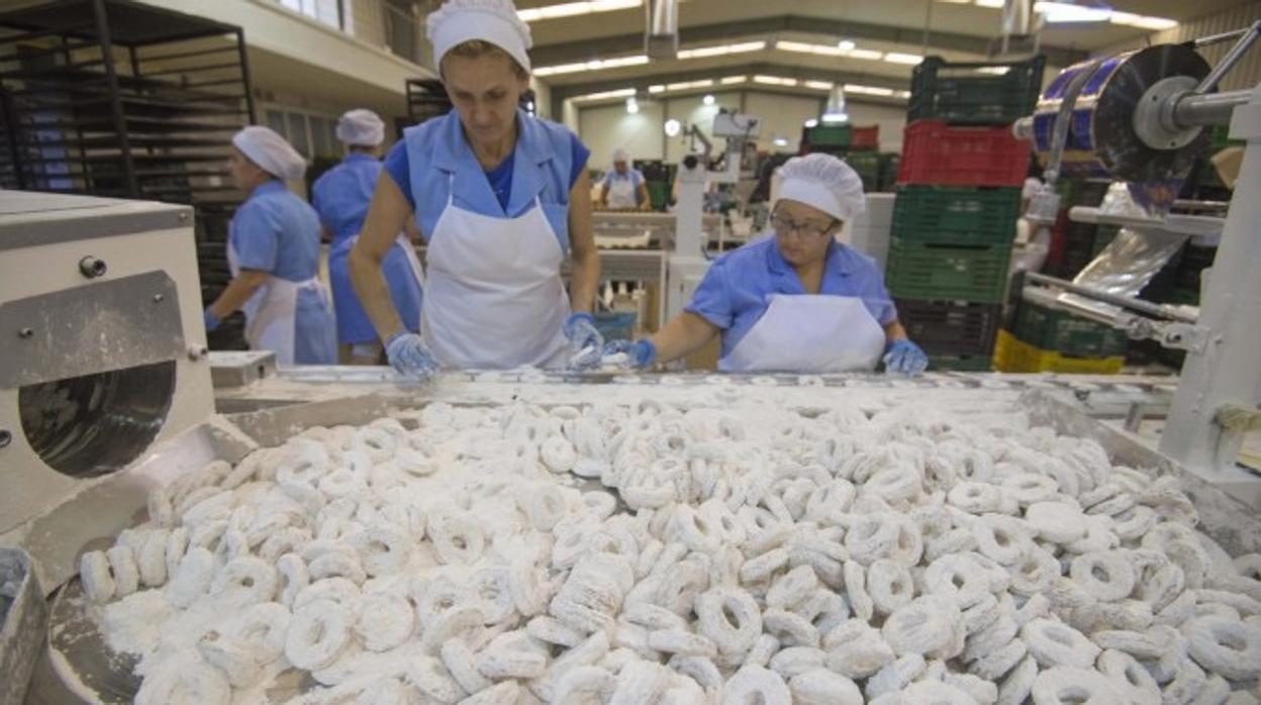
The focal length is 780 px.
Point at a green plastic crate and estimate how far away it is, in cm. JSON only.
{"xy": [956, 214], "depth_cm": 355.7}
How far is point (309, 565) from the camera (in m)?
1.292
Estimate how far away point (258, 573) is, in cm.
126.7
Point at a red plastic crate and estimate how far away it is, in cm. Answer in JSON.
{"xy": [962, 156], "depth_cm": 349.2}
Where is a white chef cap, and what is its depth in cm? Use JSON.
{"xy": [822, 184], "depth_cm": 207.8}
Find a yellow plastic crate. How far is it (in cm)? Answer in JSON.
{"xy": [1048, 360], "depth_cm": 361.8}
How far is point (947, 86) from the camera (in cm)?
344.0
